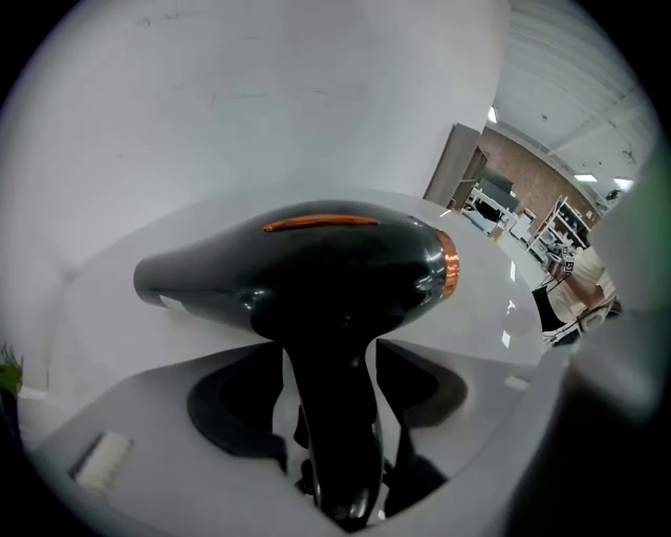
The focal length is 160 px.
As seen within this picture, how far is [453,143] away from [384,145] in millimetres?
476

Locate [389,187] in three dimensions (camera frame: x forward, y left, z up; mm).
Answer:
(531, -204, 293)

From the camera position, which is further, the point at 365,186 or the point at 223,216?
the point at 365,186

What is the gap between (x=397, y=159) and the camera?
456 millimetres

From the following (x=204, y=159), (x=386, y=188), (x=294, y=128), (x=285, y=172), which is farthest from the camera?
(x=386, y=188)

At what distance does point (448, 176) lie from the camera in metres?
0.604

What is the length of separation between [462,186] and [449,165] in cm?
51.1

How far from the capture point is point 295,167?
0.292 m

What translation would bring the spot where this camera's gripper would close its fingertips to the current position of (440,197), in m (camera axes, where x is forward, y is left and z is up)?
(0.569, -0.533, 0.403)

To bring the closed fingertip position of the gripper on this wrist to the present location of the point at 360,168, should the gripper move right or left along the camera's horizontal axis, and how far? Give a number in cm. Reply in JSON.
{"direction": "right", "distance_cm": 6.4}

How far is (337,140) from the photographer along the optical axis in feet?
0.977

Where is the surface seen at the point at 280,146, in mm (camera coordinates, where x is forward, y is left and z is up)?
(243, 99, 222)

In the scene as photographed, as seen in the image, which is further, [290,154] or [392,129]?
[392,129]

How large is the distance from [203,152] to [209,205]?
87 millimetres

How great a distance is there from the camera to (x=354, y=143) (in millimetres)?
328

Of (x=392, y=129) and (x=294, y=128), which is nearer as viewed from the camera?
(x=294, y=128)

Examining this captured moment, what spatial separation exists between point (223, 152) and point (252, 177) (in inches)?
2.72

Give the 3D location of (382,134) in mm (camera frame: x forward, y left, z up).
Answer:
(351, -132, 363)

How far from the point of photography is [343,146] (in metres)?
0.318

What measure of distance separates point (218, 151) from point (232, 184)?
0.204 ft

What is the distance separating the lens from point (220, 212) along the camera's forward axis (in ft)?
0.674

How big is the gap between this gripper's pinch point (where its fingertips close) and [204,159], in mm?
317

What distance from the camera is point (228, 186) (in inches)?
9.23

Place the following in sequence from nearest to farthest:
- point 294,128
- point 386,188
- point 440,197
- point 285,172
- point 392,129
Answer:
1. point 294,128
2. point 285,172
3. point 392,129
4. point 386,188
5. point 440,197

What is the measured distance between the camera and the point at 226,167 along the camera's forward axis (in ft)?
0.696

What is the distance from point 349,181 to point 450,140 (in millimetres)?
618
